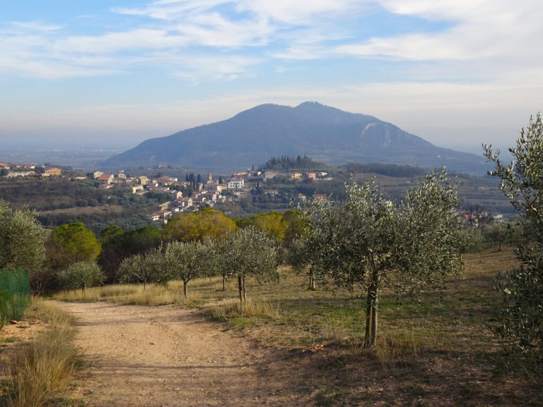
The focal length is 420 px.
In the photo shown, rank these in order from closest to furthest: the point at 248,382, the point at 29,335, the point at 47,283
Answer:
the point at 248,382 < the point at 29,335 < the point at 47,283

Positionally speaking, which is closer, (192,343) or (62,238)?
(192,343)

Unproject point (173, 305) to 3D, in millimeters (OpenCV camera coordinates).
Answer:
(-4962, 5149, 21250)

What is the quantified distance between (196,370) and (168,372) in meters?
0.68

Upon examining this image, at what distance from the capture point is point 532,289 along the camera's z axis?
19.4 feet

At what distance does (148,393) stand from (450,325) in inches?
351

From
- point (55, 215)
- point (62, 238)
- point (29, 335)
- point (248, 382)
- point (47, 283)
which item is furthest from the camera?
point (55, 215)

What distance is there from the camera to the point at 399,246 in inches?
360

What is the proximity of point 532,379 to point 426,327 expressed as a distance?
5.19m

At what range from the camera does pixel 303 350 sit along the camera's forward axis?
36.4 feet

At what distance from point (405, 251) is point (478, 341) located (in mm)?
3600

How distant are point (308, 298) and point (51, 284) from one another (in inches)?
1090

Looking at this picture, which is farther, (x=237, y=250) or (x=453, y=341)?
(x=237, y=250)

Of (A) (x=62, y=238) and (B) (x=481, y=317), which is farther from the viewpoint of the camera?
(A) (x=62, y=238)

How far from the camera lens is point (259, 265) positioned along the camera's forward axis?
19.8 meters

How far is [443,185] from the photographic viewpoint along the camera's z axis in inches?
387

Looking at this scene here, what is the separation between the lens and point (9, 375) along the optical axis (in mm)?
8477

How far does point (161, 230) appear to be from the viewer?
54.1 metres

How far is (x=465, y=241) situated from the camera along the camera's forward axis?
560 inches

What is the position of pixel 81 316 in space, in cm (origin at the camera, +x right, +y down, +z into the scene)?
(-854, 507, 1897)

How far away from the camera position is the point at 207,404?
8383 mm

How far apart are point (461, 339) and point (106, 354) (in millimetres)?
9655

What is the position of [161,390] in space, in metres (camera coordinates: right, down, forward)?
(-2.40, 4.07, 9.18)
